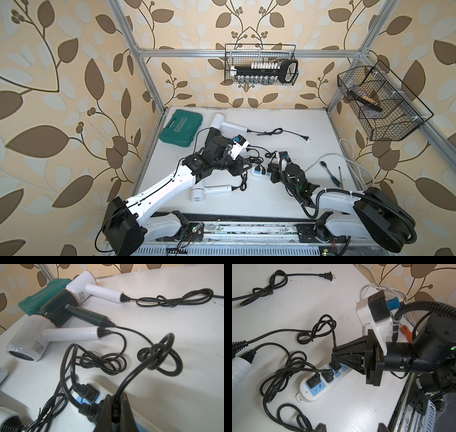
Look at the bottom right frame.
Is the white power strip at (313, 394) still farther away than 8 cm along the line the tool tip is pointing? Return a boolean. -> true
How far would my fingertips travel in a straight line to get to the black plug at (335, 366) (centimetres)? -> 20.2 cm
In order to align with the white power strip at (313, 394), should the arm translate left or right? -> left
